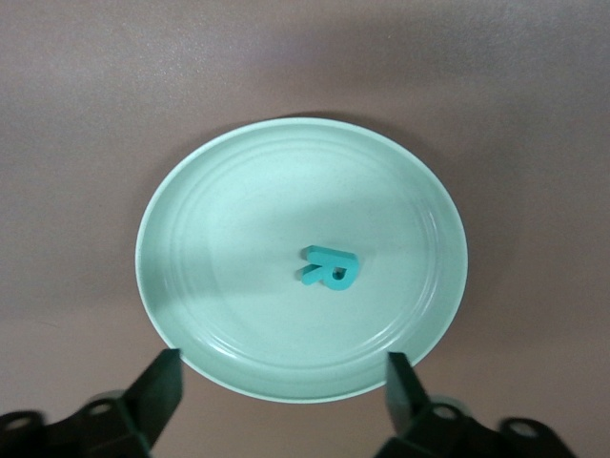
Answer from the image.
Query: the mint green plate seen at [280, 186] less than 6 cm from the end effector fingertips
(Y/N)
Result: N
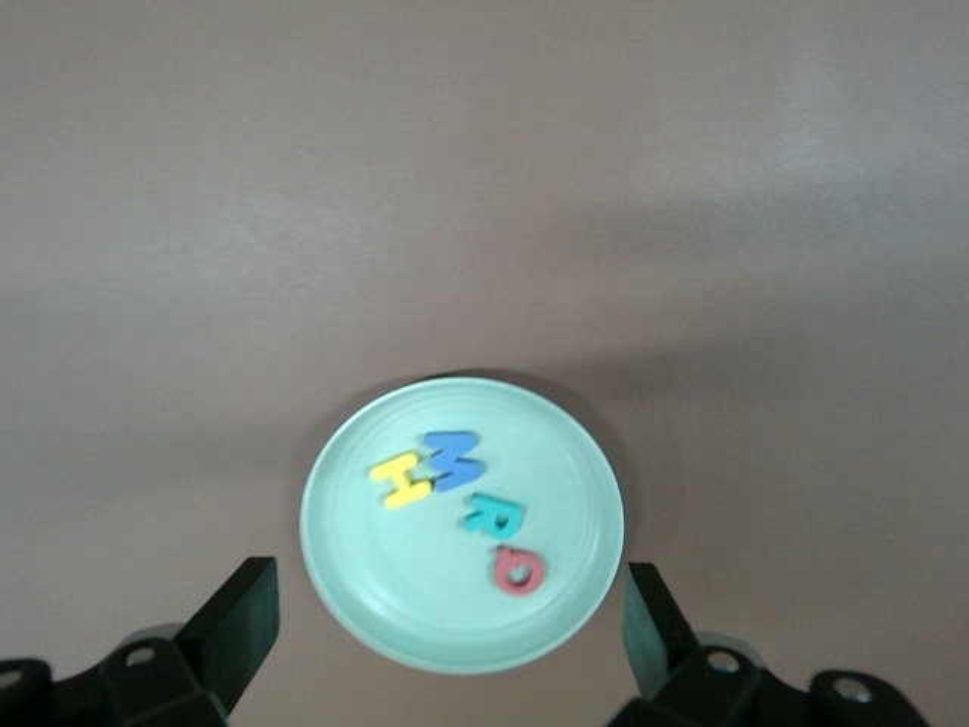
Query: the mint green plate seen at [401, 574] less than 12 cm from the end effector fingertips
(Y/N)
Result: N
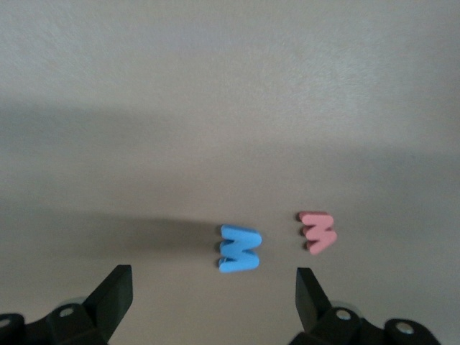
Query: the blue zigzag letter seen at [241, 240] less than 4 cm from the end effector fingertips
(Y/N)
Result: N
